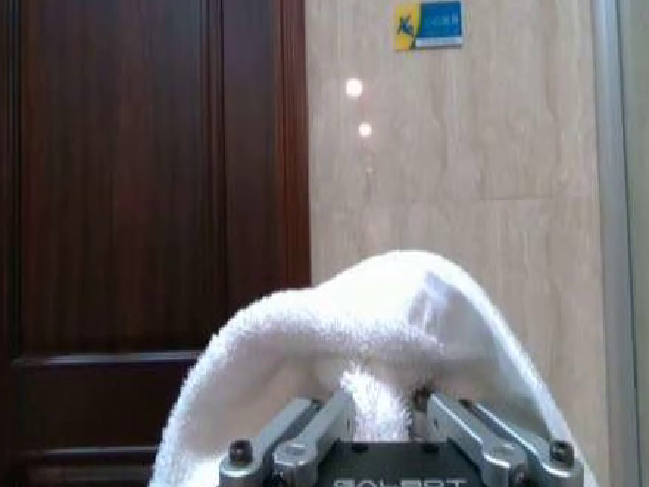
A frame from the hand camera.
- pixel (43, 140) vs pixel (411, 96) farther: pixel (43, 140)
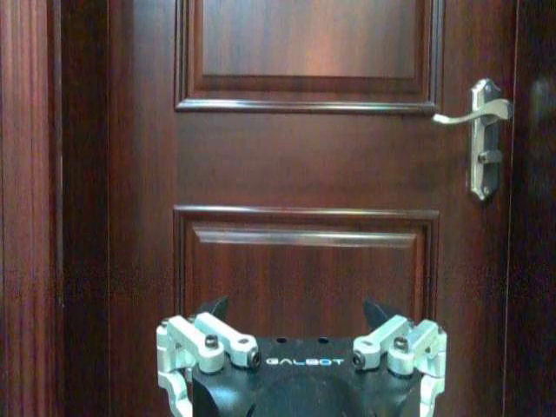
- pixel (56, 34) vs pixel (481, 33) farther: pixel (481, 33)
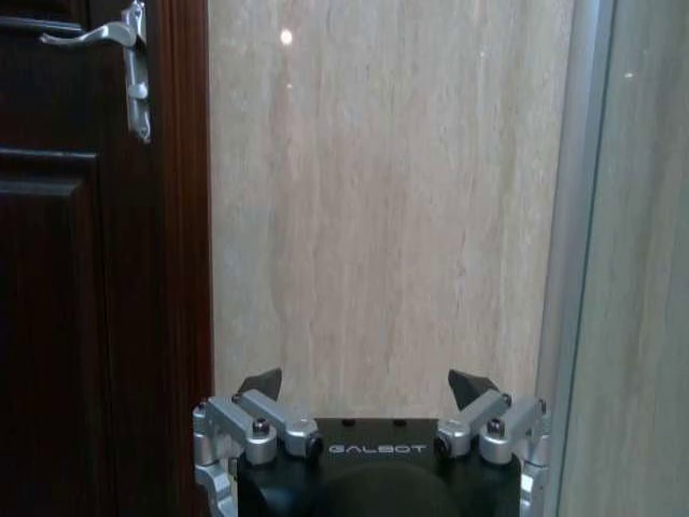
- pixel (40, 450) vs pixel (266, 246) farther: pixel (40, 450)
